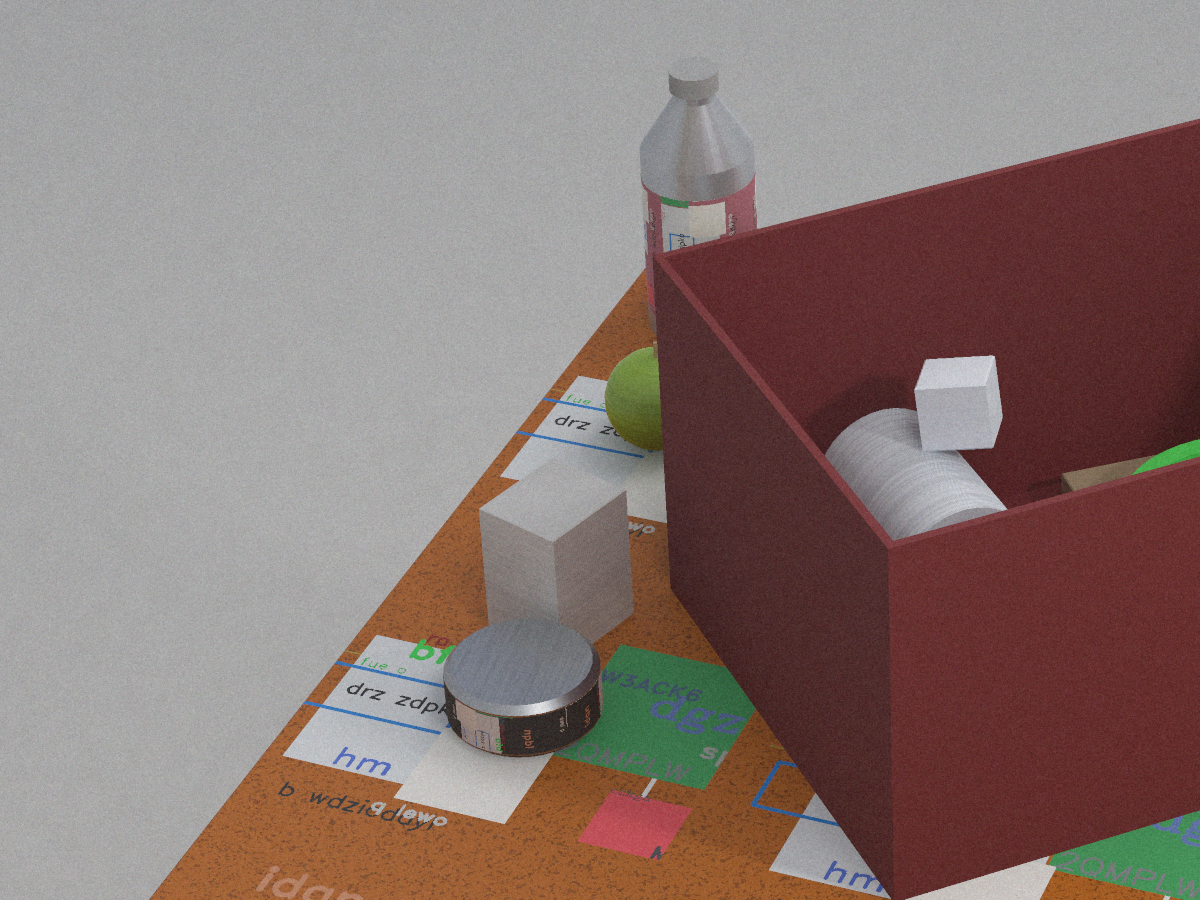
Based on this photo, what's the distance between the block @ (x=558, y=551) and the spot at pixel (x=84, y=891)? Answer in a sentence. The distance of the block @ (x=558, y=551) from the spot at pixel (x=84, y=891) is about 1.30 m.
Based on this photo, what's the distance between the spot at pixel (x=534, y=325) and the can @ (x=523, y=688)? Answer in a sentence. The distance of the spot at pixel (x=534, y=325) from the can @ (x=523, y=688) is about 1.94 m.
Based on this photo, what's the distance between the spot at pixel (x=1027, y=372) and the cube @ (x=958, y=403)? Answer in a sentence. The distance of the spot at pixel (x=1027, y=372) from the cube @ (x=958, y=403) is about 0.13 m.
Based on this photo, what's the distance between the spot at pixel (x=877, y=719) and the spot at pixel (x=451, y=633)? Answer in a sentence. The distance of the spot at pixel (x=877, y=719) from the spot at pixel (x=451, y=633) is about 0.34 m.
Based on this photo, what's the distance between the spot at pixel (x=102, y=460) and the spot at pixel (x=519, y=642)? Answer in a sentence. The distance of the spot at pixel (x=102, y=460) from the spot at pixel (x=519, y=642) is about 1.78 m.
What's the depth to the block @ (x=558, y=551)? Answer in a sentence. The block @ (x=558, y=551) lies at roughly 2.18 m from the camera.
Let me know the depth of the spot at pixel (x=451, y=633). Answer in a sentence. Seen from the camera, the spot at pixel (x=451, y=633) lies at a depth of 2.25 m.
